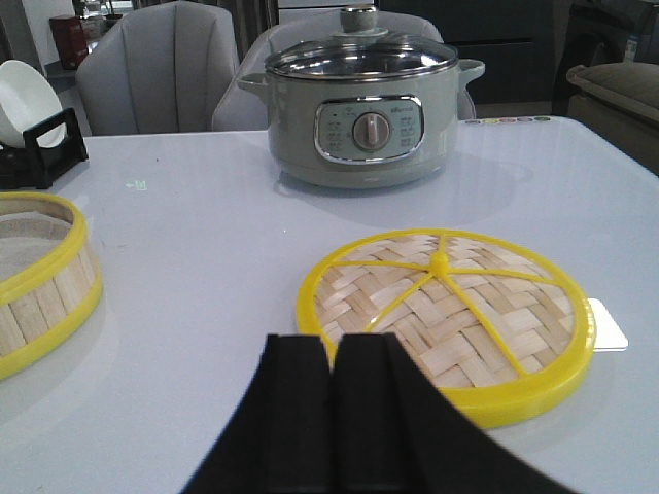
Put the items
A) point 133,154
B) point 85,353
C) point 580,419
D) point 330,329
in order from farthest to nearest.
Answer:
point 133,154 → point 85,353 → point 330,329 → point 580,419

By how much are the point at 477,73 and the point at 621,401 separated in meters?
0.432

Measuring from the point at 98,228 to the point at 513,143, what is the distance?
0.574 m

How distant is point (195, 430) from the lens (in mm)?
315

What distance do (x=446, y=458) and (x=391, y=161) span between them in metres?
0.510

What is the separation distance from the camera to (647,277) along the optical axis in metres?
0.435

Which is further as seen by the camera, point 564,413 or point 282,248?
point 282,248

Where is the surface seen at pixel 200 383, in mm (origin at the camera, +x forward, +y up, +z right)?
(350, -102, -87)

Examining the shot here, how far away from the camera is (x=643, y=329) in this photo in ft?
1.237

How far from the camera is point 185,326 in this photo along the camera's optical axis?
40.7cm

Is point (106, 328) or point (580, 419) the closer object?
point (580, 419)

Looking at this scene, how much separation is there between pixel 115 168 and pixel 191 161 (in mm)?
107

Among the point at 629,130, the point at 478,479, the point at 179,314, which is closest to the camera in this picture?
the point at 478,479

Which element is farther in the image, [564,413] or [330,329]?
[330,329]

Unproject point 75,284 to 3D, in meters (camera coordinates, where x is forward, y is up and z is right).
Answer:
(0.409, -0.040, -0.200)

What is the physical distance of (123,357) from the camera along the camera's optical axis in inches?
14.89

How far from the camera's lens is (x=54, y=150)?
0.708 metres

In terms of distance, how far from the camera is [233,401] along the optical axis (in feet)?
1.096

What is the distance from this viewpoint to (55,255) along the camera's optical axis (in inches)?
15.21

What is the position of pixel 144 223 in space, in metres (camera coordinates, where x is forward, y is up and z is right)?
(0.576, 0.013, -0.205)

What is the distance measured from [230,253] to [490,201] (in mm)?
299

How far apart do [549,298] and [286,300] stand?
20.5 centimetres

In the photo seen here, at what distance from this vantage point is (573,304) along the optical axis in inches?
14.64
